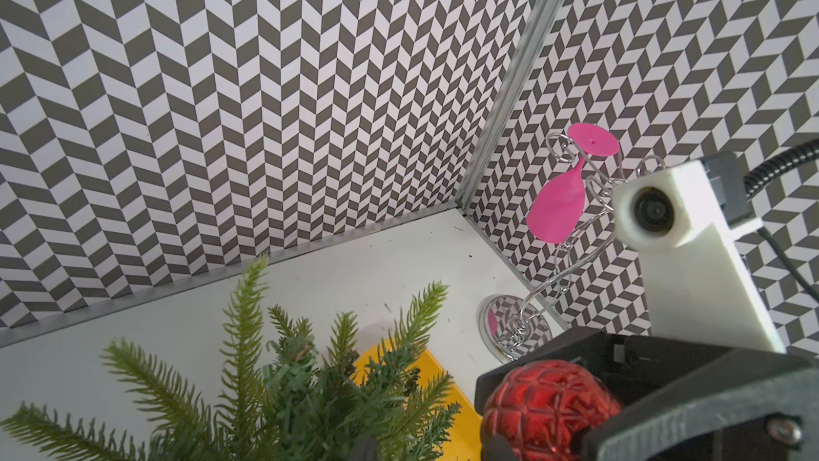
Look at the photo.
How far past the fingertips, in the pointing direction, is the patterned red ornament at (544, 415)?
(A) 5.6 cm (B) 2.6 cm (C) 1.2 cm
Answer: C
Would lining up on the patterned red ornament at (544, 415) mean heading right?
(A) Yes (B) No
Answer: A
